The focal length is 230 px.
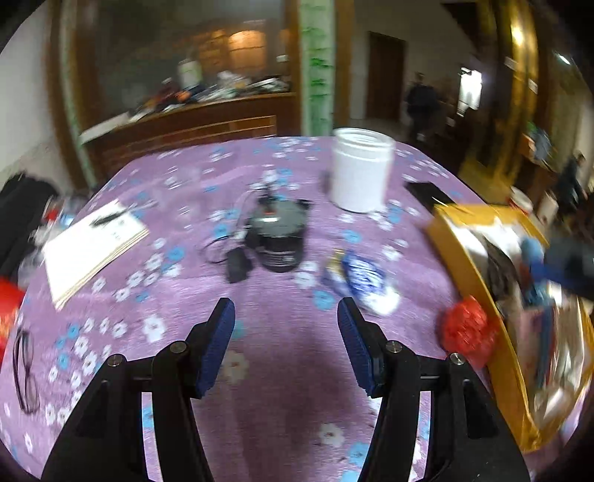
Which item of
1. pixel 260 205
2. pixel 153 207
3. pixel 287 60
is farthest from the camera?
pixel 287 60

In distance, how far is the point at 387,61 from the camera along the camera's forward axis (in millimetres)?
3230

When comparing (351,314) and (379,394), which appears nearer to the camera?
(379,394)

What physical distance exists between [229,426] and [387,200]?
1.222 ft

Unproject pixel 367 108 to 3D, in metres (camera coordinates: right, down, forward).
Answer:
(1.718, -2.798, 3.943)

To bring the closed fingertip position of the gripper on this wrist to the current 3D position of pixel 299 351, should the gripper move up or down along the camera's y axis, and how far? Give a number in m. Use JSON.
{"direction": "down", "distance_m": 0.055}

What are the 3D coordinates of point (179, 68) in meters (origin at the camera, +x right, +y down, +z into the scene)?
(-0.582, -0.961, 0.883)

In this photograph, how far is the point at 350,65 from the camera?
0.862 metres

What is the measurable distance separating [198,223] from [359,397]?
287mm

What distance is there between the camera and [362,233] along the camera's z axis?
289 mm

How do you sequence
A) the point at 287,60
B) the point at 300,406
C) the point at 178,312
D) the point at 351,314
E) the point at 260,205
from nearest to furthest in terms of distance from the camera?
the point at 351,314 < the point at 300,406 < the point at 178,312 < the point at 260,205 < the point at 287,60

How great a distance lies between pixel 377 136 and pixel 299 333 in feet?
0.937

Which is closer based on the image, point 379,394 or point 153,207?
point 379,394

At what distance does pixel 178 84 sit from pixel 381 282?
4.469ft

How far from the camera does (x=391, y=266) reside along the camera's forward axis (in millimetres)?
239

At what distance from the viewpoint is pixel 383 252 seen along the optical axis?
0.814 feet

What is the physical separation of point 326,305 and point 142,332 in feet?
0.594

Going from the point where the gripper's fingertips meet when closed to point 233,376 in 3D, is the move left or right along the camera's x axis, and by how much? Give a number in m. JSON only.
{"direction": "left", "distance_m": 0.040}

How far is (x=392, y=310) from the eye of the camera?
0.198m

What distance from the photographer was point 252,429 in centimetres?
12.4

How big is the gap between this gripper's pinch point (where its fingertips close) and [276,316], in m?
0.078

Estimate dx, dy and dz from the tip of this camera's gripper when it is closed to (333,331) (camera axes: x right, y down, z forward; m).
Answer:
(0.043, 0.043, 0.057)

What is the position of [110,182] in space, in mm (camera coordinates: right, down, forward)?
(-451, -156, 452)

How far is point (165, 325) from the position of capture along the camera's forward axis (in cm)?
19.0

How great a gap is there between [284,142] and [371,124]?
13.455 feet

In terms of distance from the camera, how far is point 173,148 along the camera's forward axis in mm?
990

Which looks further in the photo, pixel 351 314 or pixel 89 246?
pixel 89 246
